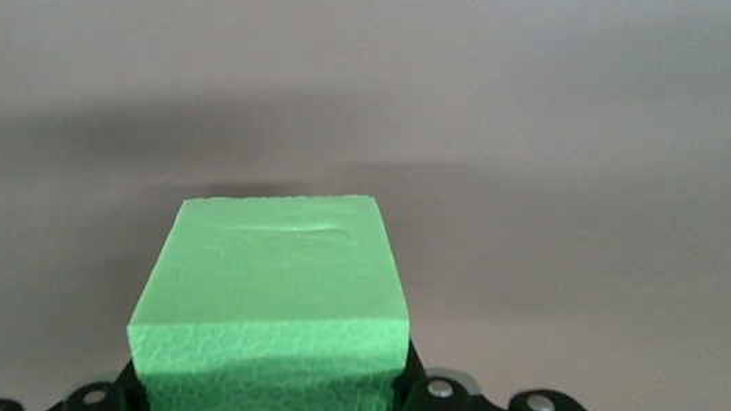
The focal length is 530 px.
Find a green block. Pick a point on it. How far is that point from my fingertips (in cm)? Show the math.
Where the fingertips would meet: at (281, 334), depth ~ 16.4 cm
Green block: at (268, 327), depth ~ 11.1 cm
Ahead = object depth - fingertip depth = 11.1 - 16.4 = -5.3 cm
Right of the fingertips ~ 0.1 cm
Down from the fingertips ~ -2.1 cm
Straight-line distance = sqrt(ahead**2 + right**2 + down**2) = sqrt((-5.3)**2 + 0.1**2 + (-2.1)**2) = 5.7 cm
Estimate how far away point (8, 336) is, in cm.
26.6
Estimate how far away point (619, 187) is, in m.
0.228
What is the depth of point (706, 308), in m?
0.238
